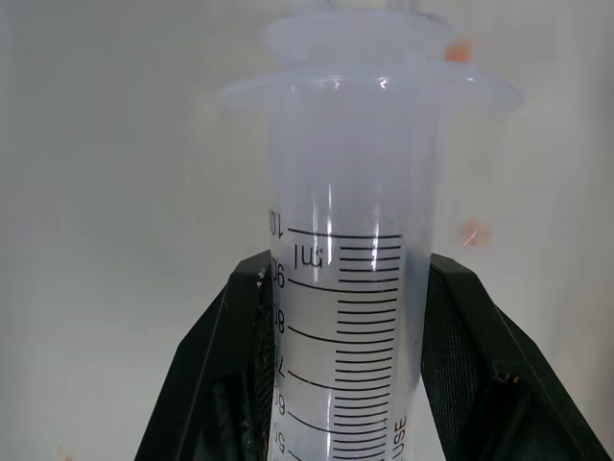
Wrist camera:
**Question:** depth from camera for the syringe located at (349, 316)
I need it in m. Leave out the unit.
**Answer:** 0.078

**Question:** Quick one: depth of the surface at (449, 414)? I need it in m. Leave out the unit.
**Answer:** 0.073

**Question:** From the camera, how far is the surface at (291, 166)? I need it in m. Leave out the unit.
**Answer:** 0.078

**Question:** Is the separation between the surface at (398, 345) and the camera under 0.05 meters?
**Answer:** no

